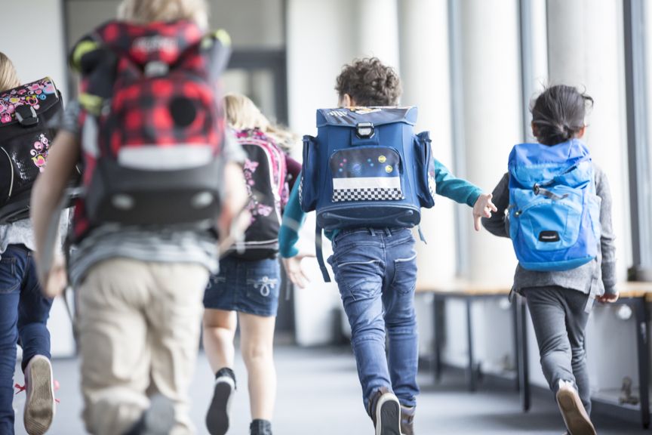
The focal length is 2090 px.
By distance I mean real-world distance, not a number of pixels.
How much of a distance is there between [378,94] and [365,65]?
0.37 ft

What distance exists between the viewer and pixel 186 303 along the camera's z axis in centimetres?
416

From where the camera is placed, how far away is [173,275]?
163 inches

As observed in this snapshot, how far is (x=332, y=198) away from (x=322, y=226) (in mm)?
201

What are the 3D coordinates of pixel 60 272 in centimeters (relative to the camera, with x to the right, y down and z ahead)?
(-55, 11, 432)

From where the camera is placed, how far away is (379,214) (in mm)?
6807

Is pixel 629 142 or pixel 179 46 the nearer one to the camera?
pixel 179 46

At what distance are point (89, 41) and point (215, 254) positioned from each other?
1.77 feet

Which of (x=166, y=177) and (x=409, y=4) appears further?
(x=409, y=4)

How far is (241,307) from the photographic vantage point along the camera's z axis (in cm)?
750

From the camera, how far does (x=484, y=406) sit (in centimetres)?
1085

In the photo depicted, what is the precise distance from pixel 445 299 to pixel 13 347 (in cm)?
703

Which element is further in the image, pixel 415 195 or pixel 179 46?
pixel 415 195

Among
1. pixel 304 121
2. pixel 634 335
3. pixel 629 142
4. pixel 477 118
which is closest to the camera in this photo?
pixel 634 335

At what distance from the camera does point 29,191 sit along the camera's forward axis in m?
7.05

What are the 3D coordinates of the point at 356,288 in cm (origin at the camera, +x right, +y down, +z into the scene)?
(10, 23, 679)

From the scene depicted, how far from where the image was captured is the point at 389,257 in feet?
22.6

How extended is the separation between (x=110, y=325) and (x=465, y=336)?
31.2 feet

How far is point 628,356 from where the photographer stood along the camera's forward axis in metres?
9.45

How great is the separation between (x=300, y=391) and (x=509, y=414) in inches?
110

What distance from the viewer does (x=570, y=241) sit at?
6.97 m

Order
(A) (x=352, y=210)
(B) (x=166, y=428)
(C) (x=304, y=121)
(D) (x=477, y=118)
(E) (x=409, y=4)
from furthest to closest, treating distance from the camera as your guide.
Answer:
(C) (x=304, y=121)
(E) (x=409, y=4)
(D) (x=477, y=118)
(A) (x=352, y=210)
(B) (x=166, y=428)

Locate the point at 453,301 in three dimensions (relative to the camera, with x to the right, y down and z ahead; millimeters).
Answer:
(886, 587, 14537)
